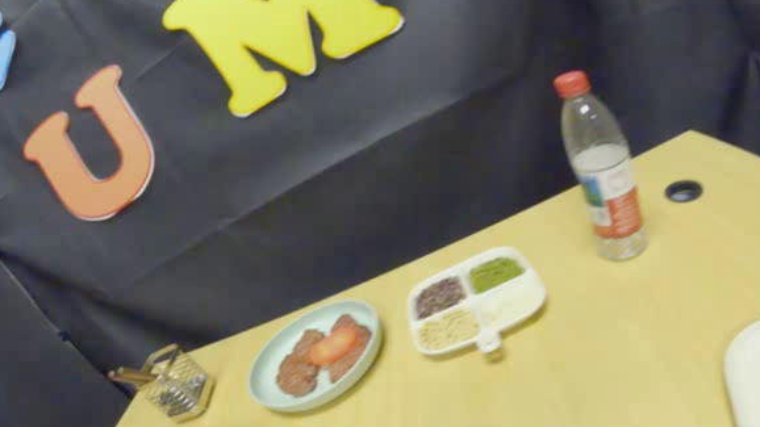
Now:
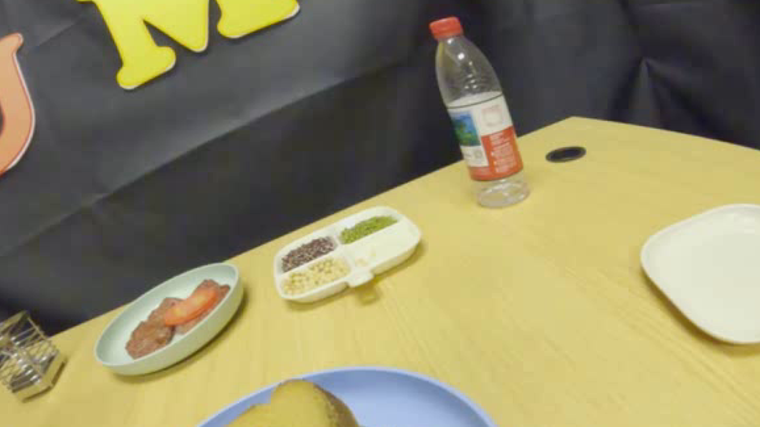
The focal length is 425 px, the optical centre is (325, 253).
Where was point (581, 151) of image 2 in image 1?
[698, 189]
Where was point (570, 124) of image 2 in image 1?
[687, 141]
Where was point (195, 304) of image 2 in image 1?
[338, 344]
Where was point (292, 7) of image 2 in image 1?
[396, 20]
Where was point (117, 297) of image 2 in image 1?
[256, 314]
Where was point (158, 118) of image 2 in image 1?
[278, 144]
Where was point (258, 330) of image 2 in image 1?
[396, 377]
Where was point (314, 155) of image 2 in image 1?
[439, 175]
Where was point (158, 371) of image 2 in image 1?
[309, 410]
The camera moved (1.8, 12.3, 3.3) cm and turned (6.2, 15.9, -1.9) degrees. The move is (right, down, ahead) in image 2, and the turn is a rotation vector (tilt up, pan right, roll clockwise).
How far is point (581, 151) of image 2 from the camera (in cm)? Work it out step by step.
Match in image 1: (698, 189)
Lens distortion: too large to triangulate
Estimated depth ≈ 54.5 cm
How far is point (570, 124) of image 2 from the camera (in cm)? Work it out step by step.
Match in image 1: (687, 141)
Lens distortion: too large to triangulate
Estimated depth ≈ 73.4 cm
